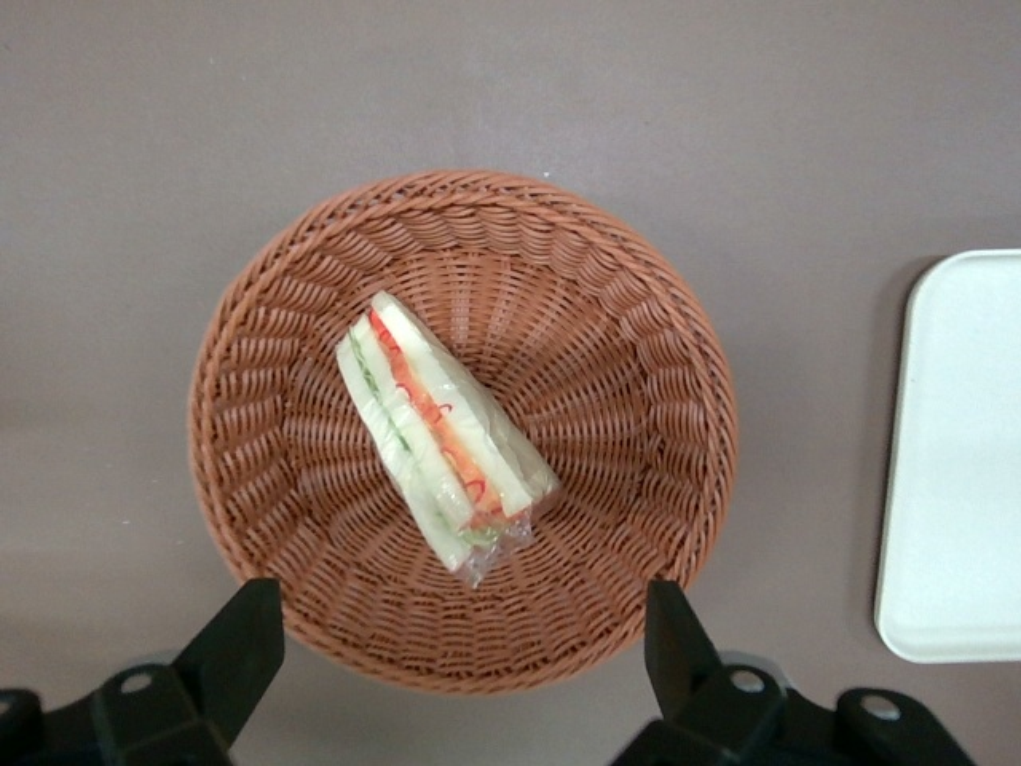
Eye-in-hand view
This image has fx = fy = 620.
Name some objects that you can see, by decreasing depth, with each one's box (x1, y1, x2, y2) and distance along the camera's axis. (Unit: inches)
1. white plastic tray: [876, 251, 1021, 662]; 15.9 in
2. brown wicker basket: [190, 172, 737, 693]; 14.0 in
3. wrapped sandwich: [337, 292, 560, 587]; 10.4 in

